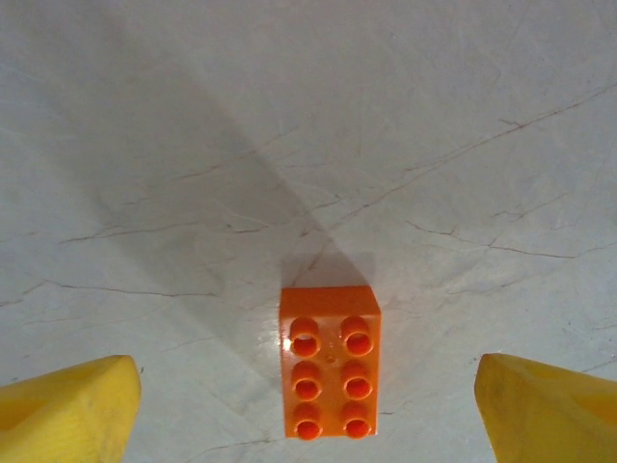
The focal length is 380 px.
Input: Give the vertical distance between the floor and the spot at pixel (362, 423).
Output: 0.8 in
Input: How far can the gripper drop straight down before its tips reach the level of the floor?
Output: 1.7 in
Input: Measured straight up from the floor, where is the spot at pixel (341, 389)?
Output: 0.7 in
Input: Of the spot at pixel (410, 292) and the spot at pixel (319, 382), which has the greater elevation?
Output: the spot at pixel (319, 382)
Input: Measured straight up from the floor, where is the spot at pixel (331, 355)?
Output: 0.7 in
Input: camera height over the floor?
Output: 4.8 in
